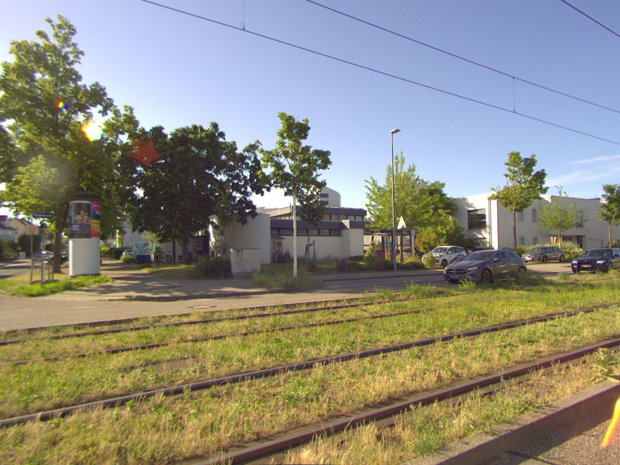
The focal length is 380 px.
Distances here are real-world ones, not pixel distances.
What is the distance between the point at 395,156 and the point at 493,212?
24.5 m

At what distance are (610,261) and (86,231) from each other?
29602 millimetres

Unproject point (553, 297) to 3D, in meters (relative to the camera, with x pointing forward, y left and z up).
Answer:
(9.34, -5.86, -1.51)

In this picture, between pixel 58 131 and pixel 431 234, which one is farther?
pixel 431 234

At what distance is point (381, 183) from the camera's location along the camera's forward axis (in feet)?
87.2

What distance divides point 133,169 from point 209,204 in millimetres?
4584

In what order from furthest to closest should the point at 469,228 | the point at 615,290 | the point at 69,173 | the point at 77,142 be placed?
the point at 469,228 → the point at 77,142 → the point at 69,173 → the point at 615,290

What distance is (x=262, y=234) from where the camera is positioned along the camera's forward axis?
29.4 m

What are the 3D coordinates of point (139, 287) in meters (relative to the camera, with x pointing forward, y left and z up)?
(14.41, 6.54, -2.01)

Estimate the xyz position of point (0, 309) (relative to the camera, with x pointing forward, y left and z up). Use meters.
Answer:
(10.01, 8.32, -1.98)

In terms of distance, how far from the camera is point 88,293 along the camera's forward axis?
13486 mm

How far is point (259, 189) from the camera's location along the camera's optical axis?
2576 centimetres

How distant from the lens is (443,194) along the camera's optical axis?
4796 centimetres

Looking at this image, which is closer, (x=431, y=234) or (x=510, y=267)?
(x=510, y=267)

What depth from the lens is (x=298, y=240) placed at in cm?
3374

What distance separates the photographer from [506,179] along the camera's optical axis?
25.3m

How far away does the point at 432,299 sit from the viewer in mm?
9819

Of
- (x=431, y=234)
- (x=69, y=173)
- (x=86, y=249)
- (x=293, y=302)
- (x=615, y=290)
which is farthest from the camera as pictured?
(x=431, y=234)

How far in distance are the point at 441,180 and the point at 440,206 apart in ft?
24.4

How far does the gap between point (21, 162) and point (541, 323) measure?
22.4 meters

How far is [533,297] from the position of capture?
376 inches

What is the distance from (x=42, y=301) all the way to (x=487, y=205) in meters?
44.9
